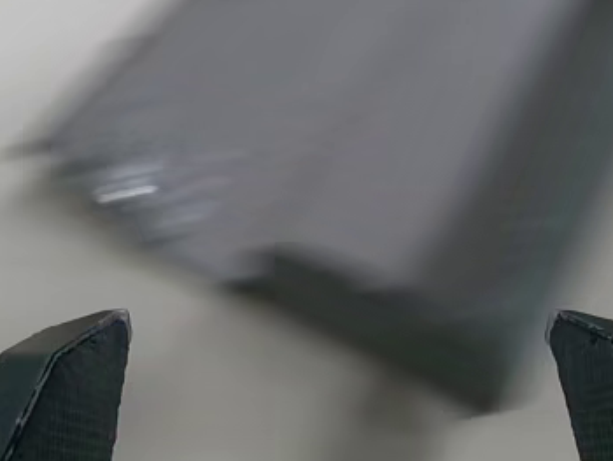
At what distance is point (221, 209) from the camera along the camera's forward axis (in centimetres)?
17.3

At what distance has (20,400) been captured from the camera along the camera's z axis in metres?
0.066

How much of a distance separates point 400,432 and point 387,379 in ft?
0.038

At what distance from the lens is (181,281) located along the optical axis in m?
0.161

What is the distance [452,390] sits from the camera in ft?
0.451

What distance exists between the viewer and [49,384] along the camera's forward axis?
0.070 metres

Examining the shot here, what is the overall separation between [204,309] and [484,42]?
0.363ft

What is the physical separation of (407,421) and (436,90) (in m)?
0.096

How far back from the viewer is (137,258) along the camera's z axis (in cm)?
16.6

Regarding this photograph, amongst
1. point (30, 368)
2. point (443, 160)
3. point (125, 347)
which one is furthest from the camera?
point (443, 160)

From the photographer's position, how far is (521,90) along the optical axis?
18.7 cm

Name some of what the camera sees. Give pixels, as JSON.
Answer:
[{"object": "flat grey hard-shell case", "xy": [415, 148]}]

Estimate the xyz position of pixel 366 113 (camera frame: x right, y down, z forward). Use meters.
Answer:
(0.016, -0.031, 0.189)

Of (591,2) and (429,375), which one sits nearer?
(429,375)

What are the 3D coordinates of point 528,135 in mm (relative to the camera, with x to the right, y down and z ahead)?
(56, -24, 178)

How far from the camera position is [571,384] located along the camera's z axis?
0.098 meters

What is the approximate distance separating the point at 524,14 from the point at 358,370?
0.397 feet

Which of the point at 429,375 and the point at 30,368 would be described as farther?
the point at 429,375
